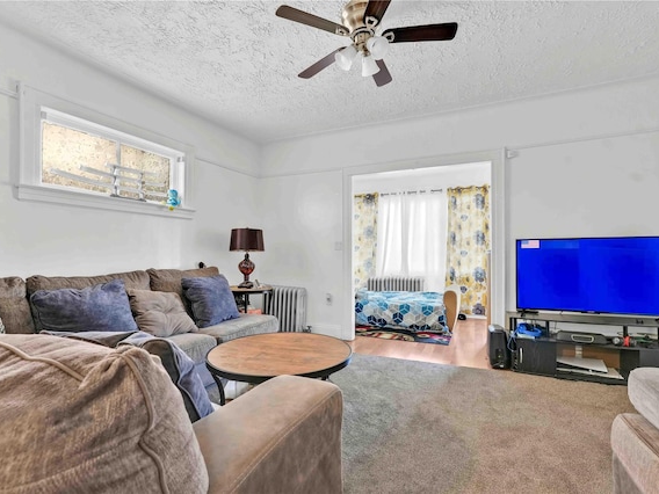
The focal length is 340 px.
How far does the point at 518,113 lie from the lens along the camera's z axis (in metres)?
3.44

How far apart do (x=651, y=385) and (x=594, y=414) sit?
1.60 metres

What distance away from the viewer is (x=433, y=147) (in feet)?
12.6

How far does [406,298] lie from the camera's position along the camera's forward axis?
16.1 ft

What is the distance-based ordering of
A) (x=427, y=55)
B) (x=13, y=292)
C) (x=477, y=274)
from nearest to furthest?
1. (x=13, y=292)
2. (x=427, y=55)
3. (x=477, y=274)

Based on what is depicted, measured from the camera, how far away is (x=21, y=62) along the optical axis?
2.38 m

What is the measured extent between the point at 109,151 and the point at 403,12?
2668mm

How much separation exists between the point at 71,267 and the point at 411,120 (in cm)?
363

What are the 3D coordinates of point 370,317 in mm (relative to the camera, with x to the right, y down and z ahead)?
(599, 1022, 4900)

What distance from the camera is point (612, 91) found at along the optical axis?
10.2 feet

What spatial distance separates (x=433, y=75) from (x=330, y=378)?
109 inches

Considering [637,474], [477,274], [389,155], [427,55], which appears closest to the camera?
[637,474]

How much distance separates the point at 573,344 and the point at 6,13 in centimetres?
486

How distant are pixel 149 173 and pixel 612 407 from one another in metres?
4.31

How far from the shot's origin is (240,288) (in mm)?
3800

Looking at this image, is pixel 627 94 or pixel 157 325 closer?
pixel 157 325

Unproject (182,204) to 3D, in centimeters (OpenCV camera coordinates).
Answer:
(-158, -45, 363)

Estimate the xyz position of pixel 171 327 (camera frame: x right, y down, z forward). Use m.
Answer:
(-1.20, 0.61, 2.55)

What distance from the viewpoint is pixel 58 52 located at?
257 centimetres

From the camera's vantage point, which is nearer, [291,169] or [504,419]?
[504,419]

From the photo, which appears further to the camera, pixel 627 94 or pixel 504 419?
pixel 627 94

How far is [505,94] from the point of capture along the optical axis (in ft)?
10.9

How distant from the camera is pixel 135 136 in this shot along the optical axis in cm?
312
